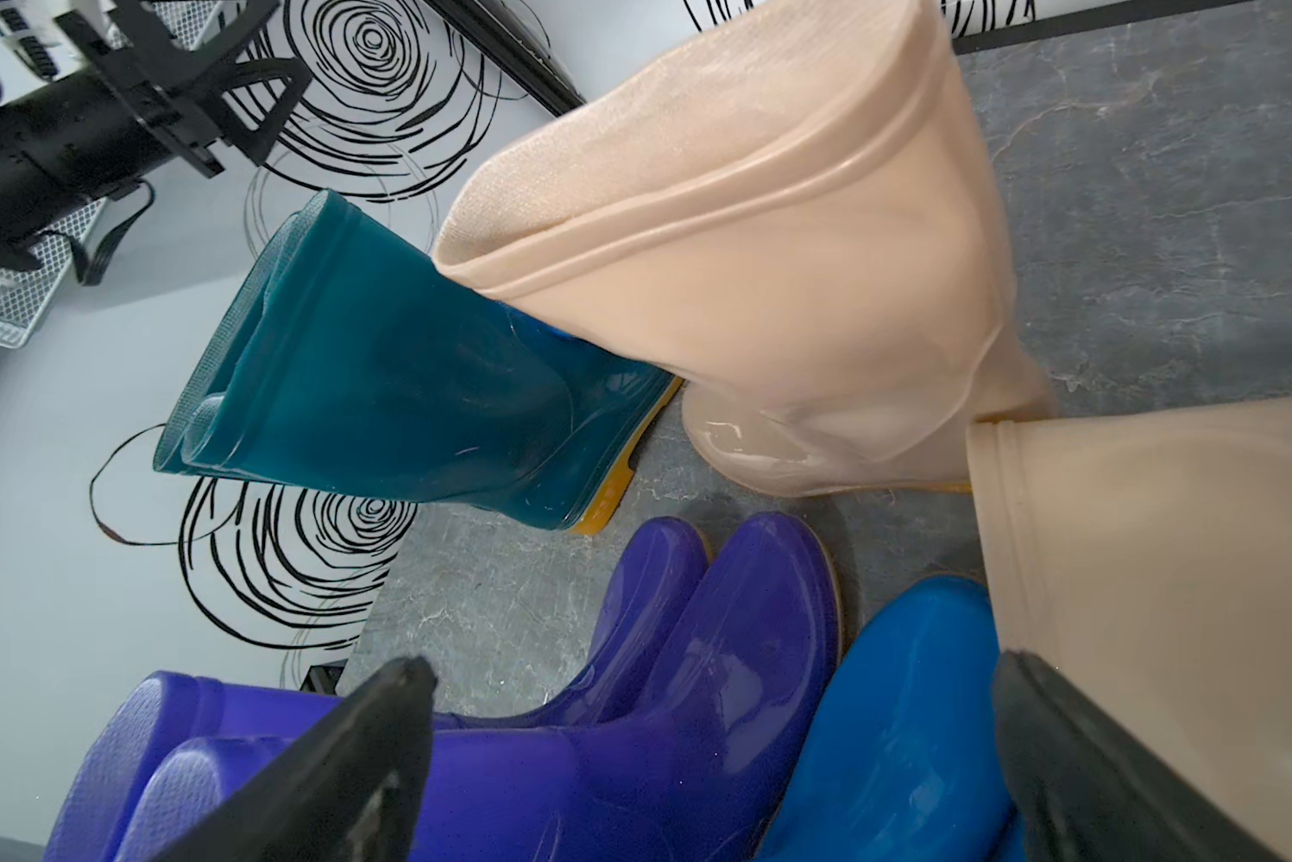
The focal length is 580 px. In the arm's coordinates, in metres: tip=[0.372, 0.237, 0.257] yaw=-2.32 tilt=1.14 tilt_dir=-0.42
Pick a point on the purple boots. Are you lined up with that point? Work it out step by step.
Purple boots: at (664, 699)
Spot straight below the gripper: (1024, 729)
Gap right in the picture ≈ -0.158 m
Gap up in the picture ≈ 0.013 m
Picture right, in the arm's axes = (cos(yaw), sin(yaw)) = (cos(-2.32), sin(-2.32)) = (-0.681, -0.732)
Picture up, in the arm's axes = (-sin(yaw), cos(yaw)) = (0.732, -0.681)
Move = gap right * picture right + gap up * picture up = -0.158 * (-0.681, -0.732) + 0.013 * (0.732, -0.681) = (0.117, 0.107) m
New position = tip + move = (0.372, 0.237) + (0.117, 0.107) = (0.489, 0.344) m
Length of the move = sqrt(0.117^2 + 0.107^2) = 0.159 m
Lined up (within 0.02 m)? 0.159 >= 0.02, so no
